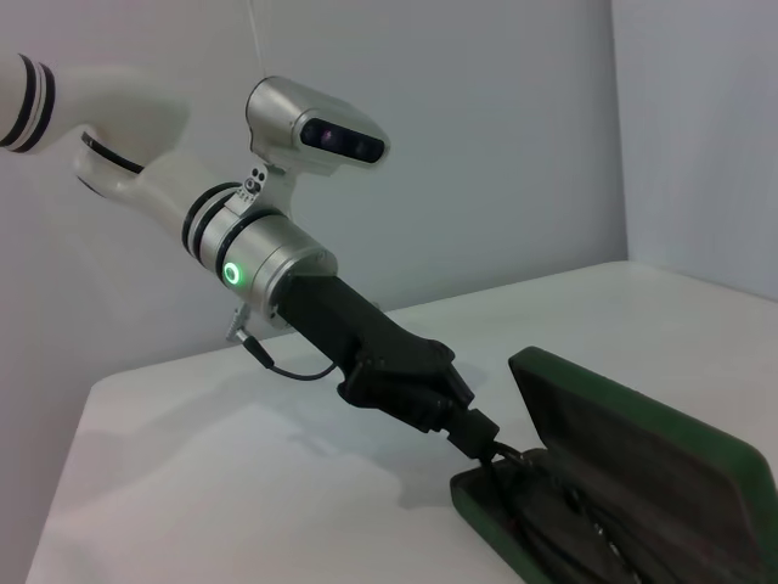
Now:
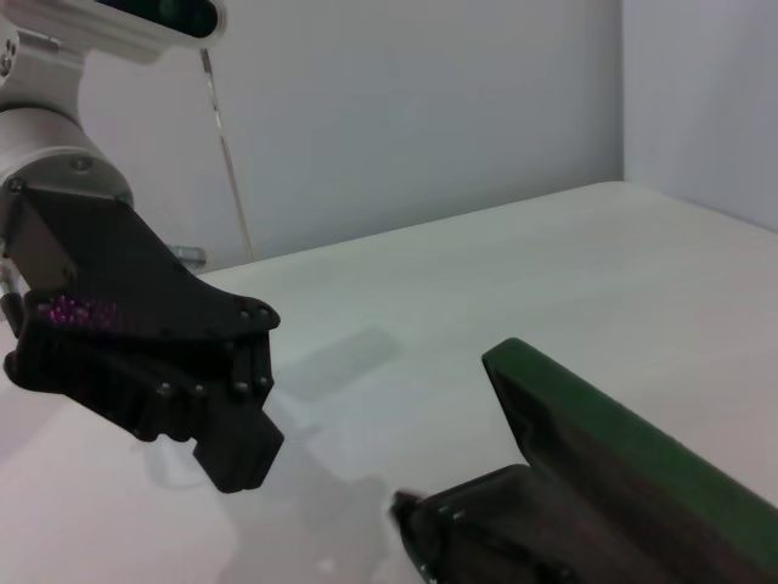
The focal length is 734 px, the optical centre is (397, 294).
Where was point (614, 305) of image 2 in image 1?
[618, 351]
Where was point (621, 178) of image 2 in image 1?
[627, 257]
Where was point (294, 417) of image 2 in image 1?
[358, 433]
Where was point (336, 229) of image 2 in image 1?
[381, 299]
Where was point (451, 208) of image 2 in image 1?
[480, 282]
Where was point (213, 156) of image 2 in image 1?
hidden
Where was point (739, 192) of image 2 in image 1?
[724, 263]
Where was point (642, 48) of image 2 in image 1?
[638, 147]
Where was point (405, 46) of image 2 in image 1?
[440, 149]
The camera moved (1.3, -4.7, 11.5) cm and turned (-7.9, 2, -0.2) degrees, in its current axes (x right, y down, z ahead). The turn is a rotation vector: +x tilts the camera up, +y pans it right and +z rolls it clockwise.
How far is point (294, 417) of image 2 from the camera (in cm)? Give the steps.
In image 1: (358, 433)
Lens distortion: small
Without the rotation = (358, 433) rotated by (7.9, -2, 0.2) degrees = (333, 330)
Shift in y = 330 - 417 = -87 px
Pixels from centre = 330 - 294 = 36 px
Depth = (focal length * move down - pixels from centre * move ahead) / shift = (734 * (-4.7) - 36 * 11.5) / (-87) = (-3449.8 - 414) / (-87) = -3863.8 / (-87) = 44.4 cm
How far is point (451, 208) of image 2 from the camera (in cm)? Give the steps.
In image 1: (480, 282)
Lens distortion: small
Without the rotation = (480, 282) rotated by (7.9, -2, 0.2) degrees = (455, 180)
Shift in y = 180 - 208 = -28 px
Pixels from centre = 180 - 294 = -114 px
Depth = (focal length * move down - pixels from centre * move ahead) / shift = (734 * (-4.7) - (-114) * 11.5) / (-28) = (-3449.8 - (-1311)) / (-28) = -2138.8 / (-28) = 76.4 cm
